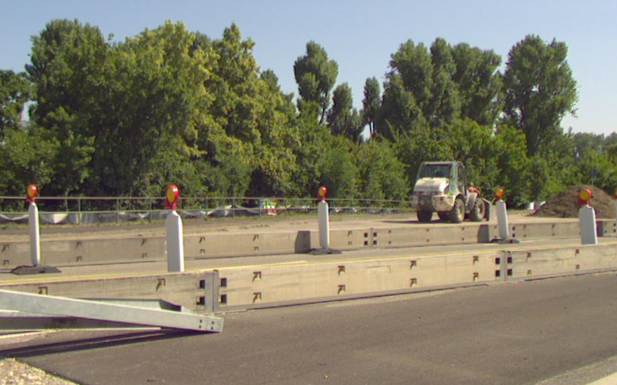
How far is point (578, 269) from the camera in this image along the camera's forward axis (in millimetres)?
14675

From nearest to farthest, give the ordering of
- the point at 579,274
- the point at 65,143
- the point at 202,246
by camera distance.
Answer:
the point at 579,274 → the point at 202,246 → the point at 65,143

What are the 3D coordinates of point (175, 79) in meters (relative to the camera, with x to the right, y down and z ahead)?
(-5.37, -4.36, 29.75)

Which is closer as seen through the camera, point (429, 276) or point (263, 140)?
point (429, 276)

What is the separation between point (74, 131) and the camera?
29325mm

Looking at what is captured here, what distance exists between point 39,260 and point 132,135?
17.7 m

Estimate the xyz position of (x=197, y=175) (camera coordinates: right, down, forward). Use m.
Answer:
(-5.33, -0.80, 35.51)

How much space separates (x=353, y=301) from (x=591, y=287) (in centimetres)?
423

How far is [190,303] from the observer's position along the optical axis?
9.06 metres

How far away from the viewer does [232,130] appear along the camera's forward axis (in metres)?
40.8

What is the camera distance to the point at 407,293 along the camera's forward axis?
37.9ft

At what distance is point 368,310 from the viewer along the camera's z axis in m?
9.69

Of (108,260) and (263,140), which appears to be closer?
(108,260)

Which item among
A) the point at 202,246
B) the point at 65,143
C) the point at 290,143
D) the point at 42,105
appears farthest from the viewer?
the point at 290,143

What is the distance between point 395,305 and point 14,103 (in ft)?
85.8

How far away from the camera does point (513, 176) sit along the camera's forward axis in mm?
68424

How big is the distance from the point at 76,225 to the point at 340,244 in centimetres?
1151

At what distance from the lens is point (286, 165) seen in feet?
142

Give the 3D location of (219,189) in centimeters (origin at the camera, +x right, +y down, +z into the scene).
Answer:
(-434, -14, 3633)

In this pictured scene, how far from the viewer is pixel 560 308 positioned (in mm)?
10235

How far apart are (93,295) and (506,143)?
61.8 metres

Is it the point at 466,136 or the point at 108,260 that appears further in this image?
the point at 466,136

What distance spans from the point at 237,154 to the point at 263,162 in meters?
2.29
